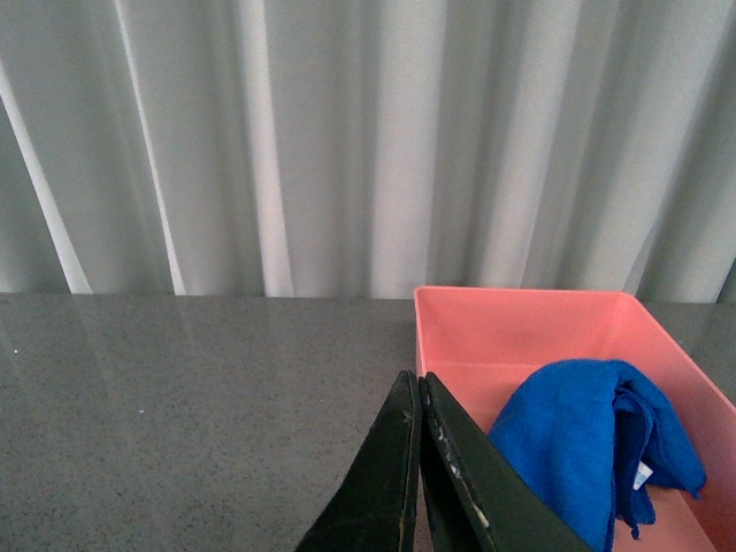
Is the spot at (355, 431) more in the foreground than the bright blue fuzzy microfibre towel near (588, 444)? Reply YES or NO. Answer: NO
